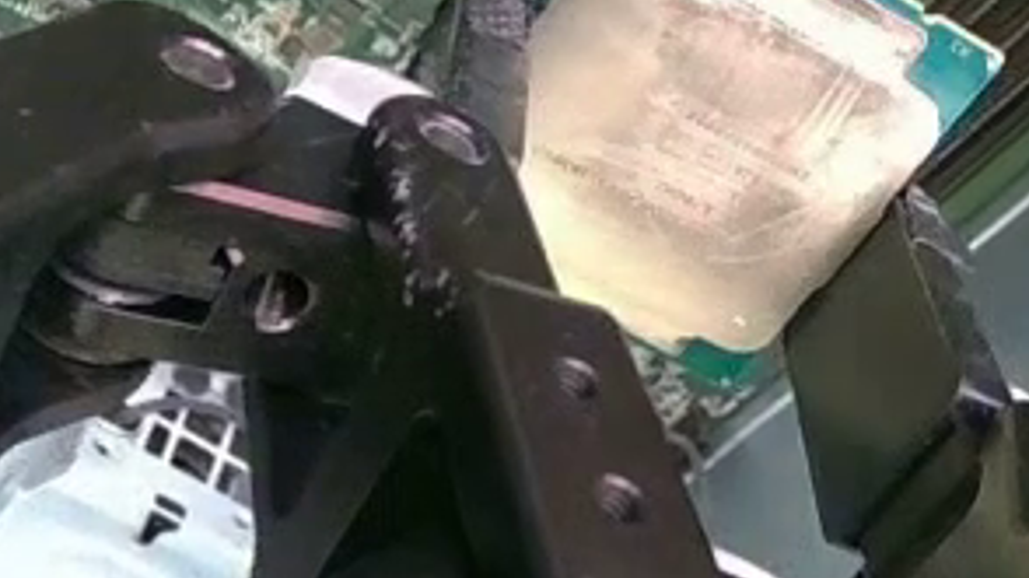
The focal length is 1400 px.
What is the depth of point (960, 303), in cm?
13.8
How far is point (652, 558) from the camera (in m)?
0.076
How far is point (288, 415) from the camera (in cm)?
10.8
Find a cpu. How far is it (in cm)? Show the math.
Pixel: (726, 127)
Endpoints: (535, 21), (870, 225)
Span in pixels = √((870 - 535)² + (225 - 21)²) = 392 px
Actual span ≈ 4.2 cm
Distance from the camera = focal length · actual span / span in pixels = 1400 · 4.2 / 392 = 15.0 cm
